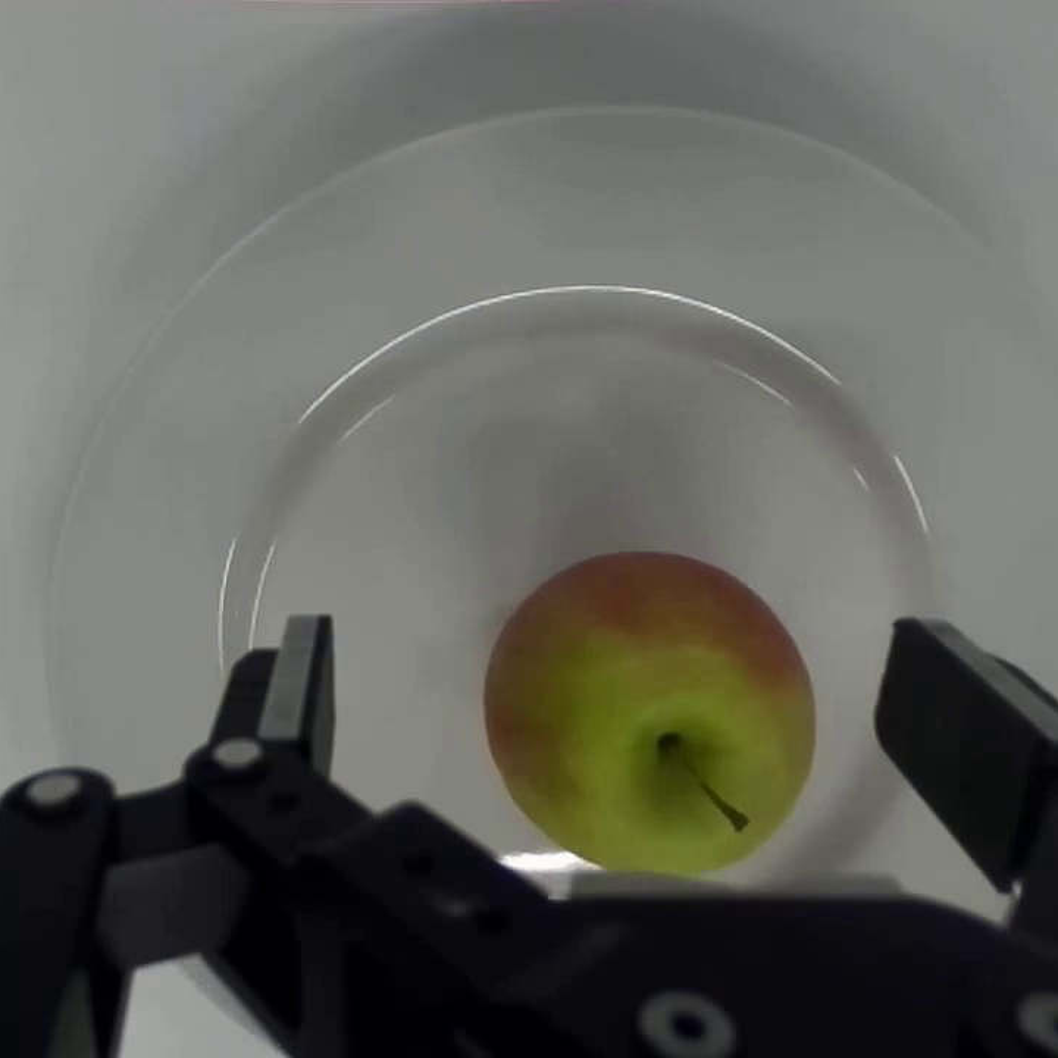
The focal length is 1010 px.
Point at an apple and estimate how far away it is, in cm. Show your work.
Pixel: (647, 720)
Edges: (484, 714), (814, 714)
Apparent size = 814 - 484 = 330 px
Real size: about 6.4 cm
Distance = focal length * real size / apparent size = 1010 * 6.4 / 330 = 19.6 cm
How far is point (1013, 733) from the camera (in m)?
0.123
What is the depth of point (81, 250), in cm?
24.3
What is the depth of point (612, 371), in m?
0.239
